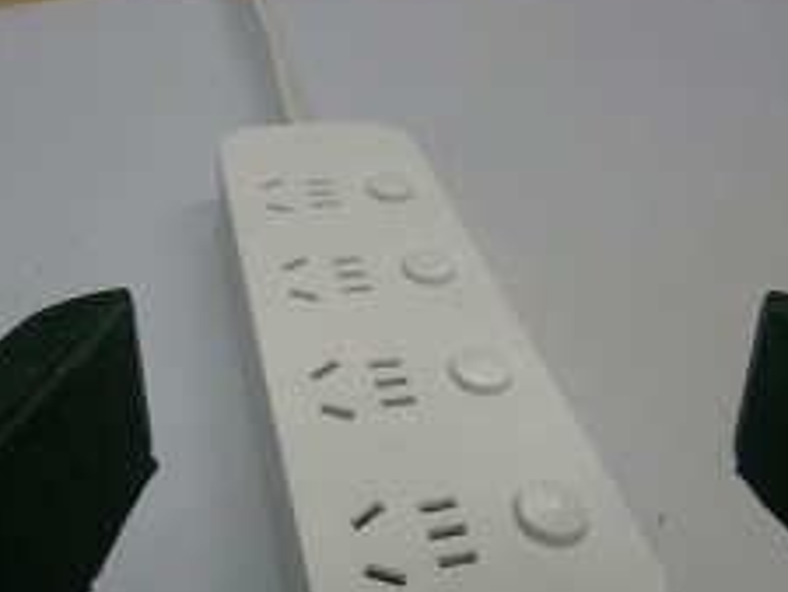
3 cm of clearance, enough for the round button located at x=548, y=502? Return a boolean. true
